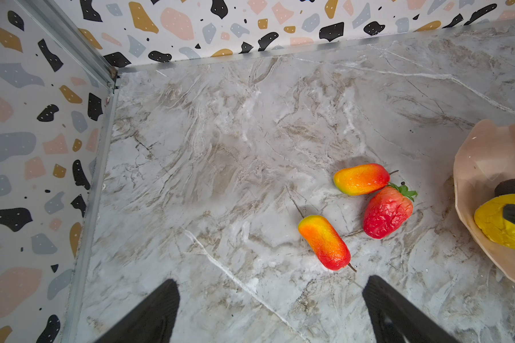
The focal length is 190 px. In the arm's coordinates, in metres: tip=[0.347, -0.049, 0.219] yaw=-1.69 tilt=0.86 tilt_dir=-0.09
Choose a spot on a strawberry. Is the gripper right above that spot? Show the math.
Strawberry: pixel (390, 206)
Going straight down, the gripper lands at: (275, 272)
Gap right in the picture ≈ 0.164 m
Gap up in the picture ≈ 0.080 m
Picture right, in the arm's axes = (cos(yaw), sin(yaw)) = (cos(-1.69), sin(-1.69)) = (-0.119, -0.993)
Picture up, in the arm's axes = (-sin(yaw), cos(yaw)) = (0.993, -0.119)
Move = gap right * picture right + gap up * picture up = 0.164 * (-0.119, -0.993) + 0.080 * (0.993, -0.119) = (0.060, -0.172) m
New position = tip + move = (0.347, -0.049) + (0.060, -0.172) = (0.407, -0.221) m
Distance to move = sqrt(0.060^2 + (-0.172)^2) = 0.182 m
Lined up (within 0.02 m)? 0.182 >= 0.02, so no
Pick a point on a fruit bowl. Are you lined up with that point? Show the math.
Fruit bowl: pixel (500, 154)
Going straight down, the gripper lands at: (275, 272)
Gap right in the picture ≈ 0.362 m
Gap up in the picture ≈ 0.159 m
Picture right, in the arm's axes = (cos(yaw), sin(yaw)) = (cos(-1.69), sin(-1.69)) = (-0.119, -0.993)
Picture up, in the arm's axes = (-sin(yaw), cos(yaw)) = (0.993, -0.119)
Move = gap right * picture right + gap up * picture up = 0.362 * (-0.119, -0.993) + 0.159 * (0.993, -0.119) = (0.115, -0.378) m
New position = tip + move = (0.347, -0.049) + (0.115, -0.378) = (0.462, -0.427) m
Distance to move = sqrt(0.115^2 + (-0.378)^2) = 0.395 m
Lined up (within 0.02 m)? 0.395 >= 0.02, so no
